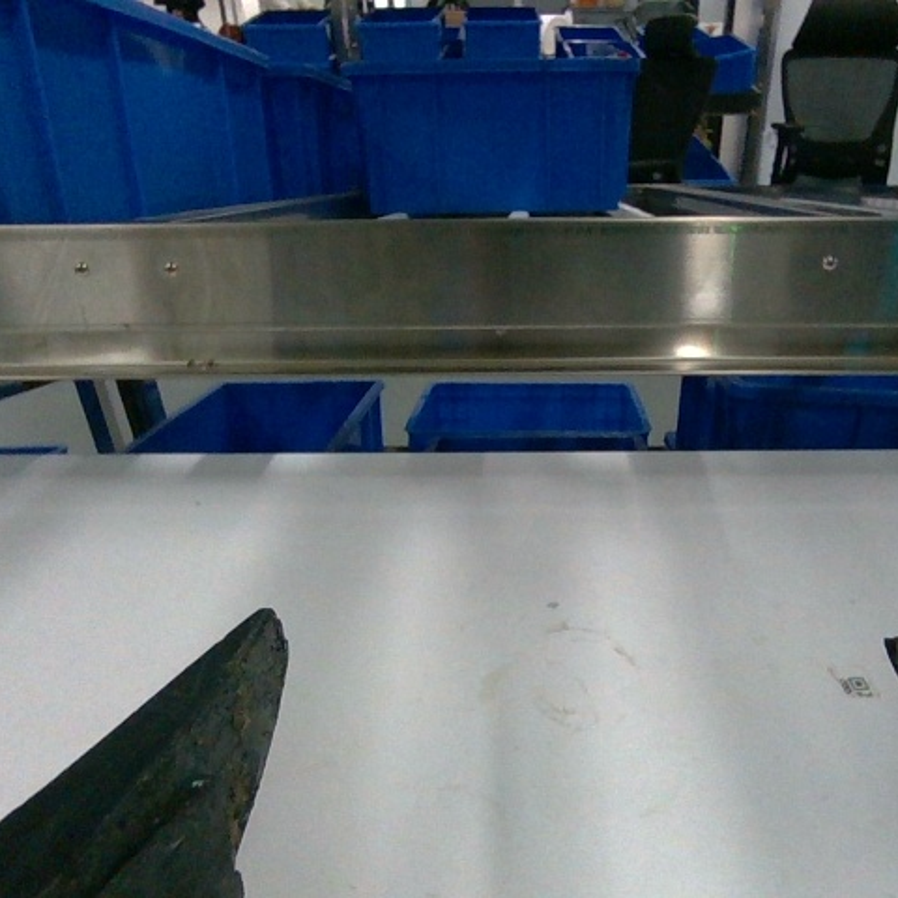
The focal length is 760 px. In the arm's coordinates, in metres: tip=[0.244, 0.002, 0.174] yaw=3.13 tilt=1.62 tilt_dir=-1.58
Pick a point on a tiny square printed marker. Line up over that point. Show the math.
Tiny square printed marker: pixel (852, 681)
Where the gripper would land: below the image
Gap right in the image ≈ 0.146 m
Gap up in the image ≈ 0.200 m
Image right, in the arm's axes = (cos(yaw), sin(yaw)) = (cos(3.13), sin(3.13)) = (-1.000, 0.012)
Image up, in the arm's axes = (-sin(yaw), cos(yaw)) = (-0.012, -1.000)
Move = gap right * image right + gap up * image up = 0.146 * (-1.000, 0.012) + 0.200 * (-0.012, -1.000) = (-0.148, -0.198) m
New position = tip + move = (0.244, 0.002) + (-0.148, -0.198) = (0.096, -0.196) m
Length of the move = sqrt((-0.148)^2 + (-0.198)^2) = 0.247 m
Lined up before the move (within 0.02 m)? 0.247 >= 0.02, so no
